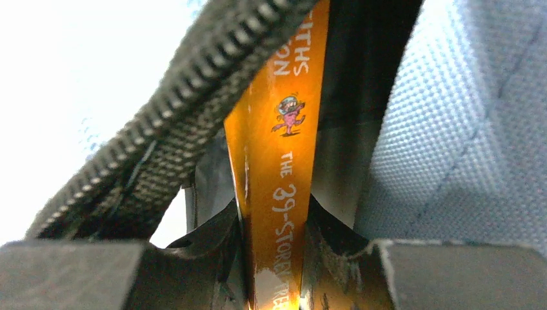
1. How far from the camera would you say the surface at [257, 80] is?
Its depth is about 0.070 m.
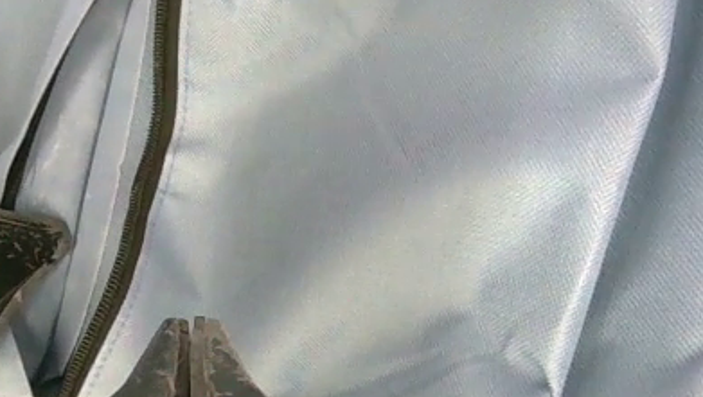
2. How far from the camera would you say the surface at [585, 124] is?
Its depth is about 0.222 m.
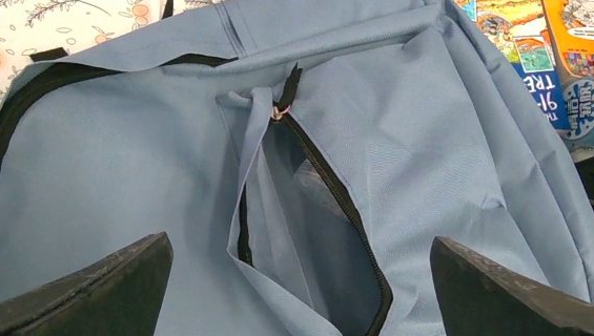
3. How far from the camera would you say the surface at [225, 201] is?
Its depth is about 0.331 m.
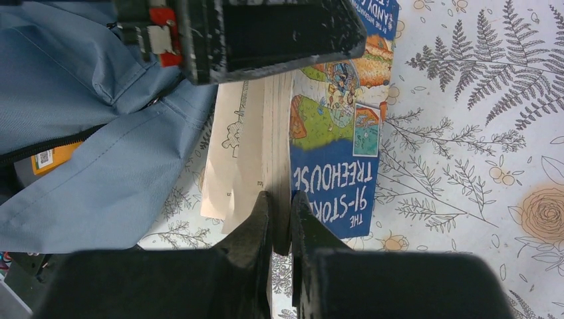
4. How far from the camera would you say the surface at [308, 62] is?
Its depth is about 0.117 m.
